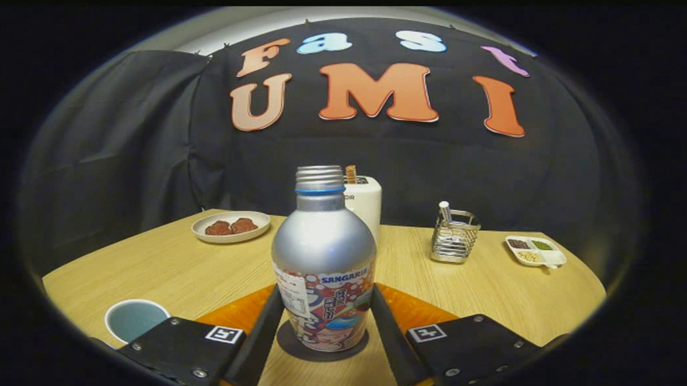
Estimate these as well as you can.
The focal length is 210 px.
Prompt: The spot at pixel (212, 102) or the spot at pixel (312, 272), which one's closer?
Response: The spot at pixel (312, 272).

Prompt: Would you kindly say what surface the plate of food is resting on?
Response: A light wooden table

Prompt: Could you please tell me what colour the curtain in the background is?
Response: The curtain in the background is black.

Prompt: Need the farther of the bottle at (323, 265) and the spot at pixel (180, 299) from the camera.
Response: The spot at pixel (180, 299).

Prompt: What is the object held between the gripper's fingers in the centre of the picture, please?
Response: A metal bottle

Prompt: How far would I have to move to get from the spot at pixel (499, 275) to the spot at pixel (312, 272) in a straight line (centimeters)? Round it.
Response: 39 cm.

